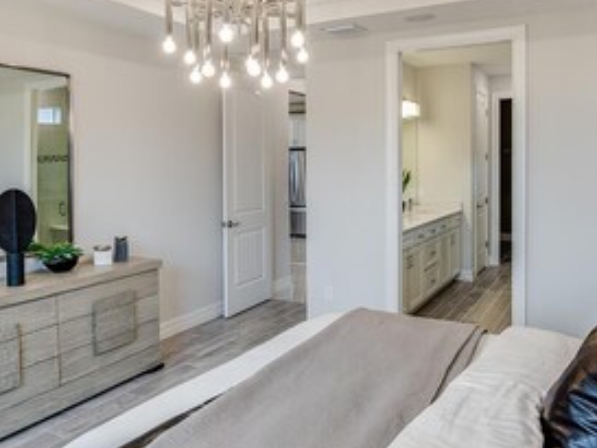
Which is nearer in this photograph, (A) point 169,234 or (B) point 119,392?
(B) point 119,392

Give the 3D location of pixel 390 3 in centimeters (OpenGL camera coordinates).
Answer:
(58, 143, -387)

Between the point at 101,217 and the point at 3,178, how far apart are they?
2.70 feet

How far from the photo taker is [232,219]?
522 cm

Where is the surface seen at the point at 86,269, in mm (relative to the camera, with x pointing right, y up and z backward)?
(-1318, -277, -3667)

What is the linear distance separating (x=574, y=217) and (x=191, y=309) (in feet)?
9.68

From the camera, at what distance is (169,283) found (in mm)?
4785

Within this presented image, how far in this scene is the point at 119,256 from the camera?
3934 millimetres

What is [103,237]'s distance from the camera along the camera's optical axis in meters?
4.18

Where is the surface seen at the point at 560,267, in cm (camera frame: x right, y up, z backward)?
(168, -27, -404)

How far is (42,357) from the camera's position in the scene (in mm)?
3185

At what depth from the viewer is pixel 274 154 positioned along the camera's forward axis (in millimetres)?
6046

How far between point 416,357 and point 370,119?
2.60 m

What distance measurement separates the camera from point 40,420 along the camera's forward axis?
3.20 m

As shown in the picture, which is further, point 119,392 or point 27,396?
point 119,392

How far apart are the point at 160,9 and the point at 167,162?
50.6 inches

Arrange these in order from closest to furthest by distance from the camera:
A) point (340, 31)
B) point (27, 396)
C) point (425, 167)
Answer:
point (27, 396) < point (340, 31) < point (425, 167)

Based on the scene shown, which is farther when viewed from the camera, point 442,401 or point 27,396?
point 27,396

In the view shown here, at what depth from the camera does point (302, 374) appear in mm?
2120

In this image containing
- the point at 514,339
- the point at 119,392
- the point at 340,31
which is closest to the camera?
the point at 514,339

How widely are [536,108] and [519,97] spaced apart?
0.43 ft

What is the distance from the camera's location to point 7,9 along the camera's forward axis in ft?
11.1

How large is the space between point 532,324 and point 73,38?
3.56m
